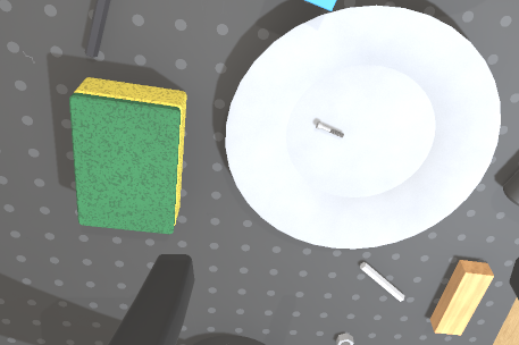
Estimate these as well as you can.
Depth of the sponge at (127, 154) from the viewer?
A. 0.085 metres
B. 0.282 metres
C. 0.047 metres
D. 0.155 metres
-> B
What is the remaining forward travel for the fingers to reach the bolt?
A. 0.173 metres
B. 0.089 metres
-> A
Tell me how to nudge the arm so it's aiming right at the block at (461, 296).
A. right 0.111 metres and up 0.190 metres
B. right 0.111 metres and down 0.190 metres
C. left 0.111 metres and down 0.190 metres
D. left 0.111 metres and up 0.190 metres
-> B
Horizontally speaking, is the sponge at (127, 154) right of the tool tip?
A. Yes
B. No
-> B
